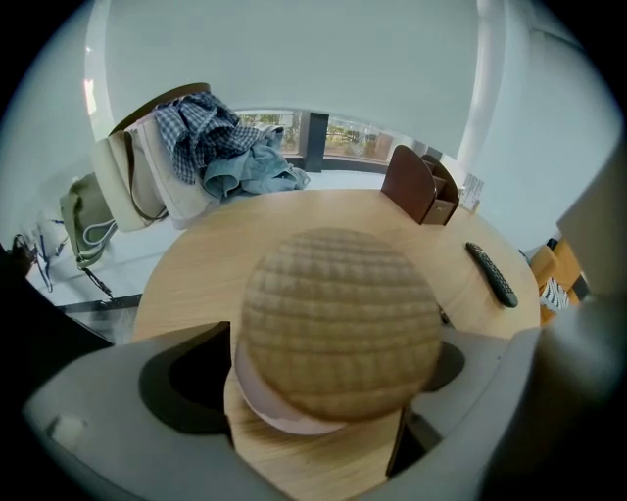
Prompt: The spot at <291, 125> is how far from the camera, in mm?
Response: Roughly 486 mm

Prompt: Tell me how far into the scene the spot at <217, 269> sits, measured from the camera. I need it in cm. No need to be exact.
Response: Roughly 15 cm

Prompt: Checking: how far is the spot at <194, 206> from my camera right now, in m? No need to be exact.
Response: Roughly 0.25 m

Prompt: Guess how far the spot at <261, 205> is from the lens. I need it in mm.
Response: Roughly 239 mm

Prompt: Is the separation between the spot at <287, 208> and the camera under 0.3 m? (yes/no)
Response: Yes

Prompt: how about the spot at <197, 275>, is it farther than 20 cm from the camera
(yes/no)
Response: No

